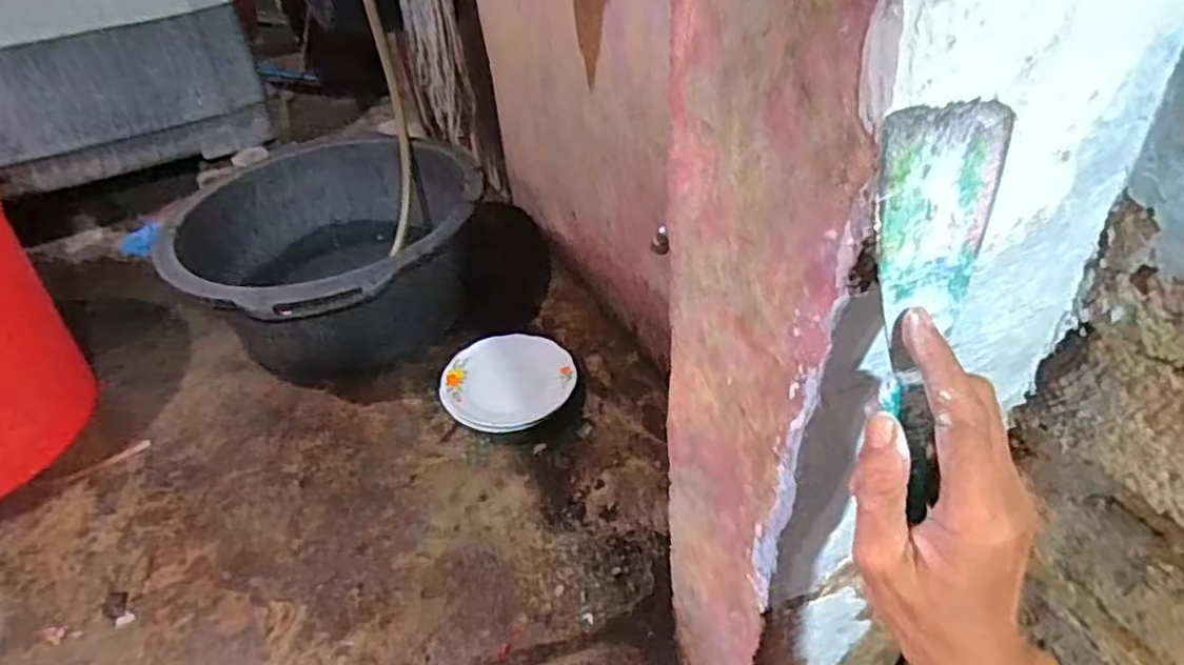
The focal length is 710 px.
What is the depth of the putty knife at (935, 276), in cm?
27.2
